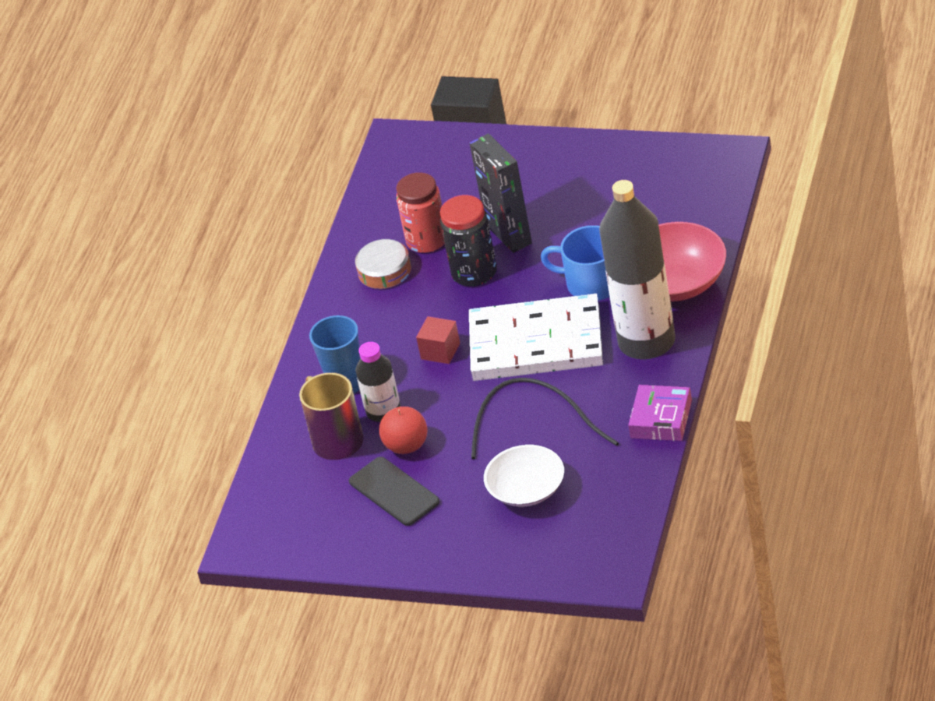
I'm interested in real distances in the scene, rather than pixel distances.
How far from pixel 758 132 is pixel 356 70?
2.913ft

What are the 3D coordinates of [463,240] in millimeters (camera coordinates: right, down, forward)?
(-7, -170, 5414)

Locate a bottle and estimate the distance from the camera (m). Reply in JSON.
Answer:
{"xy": [636, 276], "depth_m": 5.196}

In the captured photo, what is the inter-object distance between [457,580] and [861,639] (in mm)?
872

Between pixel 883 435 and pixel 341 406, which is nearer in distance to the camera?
pixel 341 406

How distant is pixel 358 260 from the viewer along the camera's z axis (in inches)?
217.28

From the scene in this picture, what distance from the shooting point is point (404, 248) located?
5.53 metres

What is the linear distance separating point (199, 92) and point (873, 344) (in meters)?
2.22

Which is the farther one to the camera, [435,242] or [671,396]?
[435,242]

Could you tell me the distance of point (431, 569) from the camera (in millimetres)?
5068

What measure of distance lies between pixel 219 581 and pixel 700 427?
4.973 ft

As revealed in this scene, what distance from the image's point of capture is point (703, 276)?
5420 mm

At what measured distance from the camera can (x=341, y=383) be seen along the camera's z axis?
206.41 inches

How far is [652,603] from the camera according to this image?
6.13m

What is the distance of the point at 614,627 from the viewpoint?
6.10m

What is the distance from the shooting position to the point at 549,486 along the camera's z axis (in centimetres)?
514.3

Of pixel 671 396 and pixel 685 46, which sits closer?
pixel 671 396

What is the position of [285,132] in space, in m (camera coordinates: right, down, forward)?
(-0.373, -0.447, 7.201)
